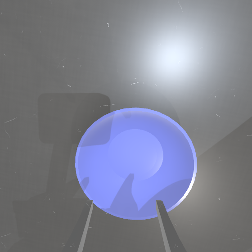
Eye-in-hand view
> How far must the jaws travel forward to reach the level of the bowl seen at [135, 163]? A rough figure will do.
The along-axis distance from the fingertips to the bowl seen at [135, 163] works out to 9 cm.
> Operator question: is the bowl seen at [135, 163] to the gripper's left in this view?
no
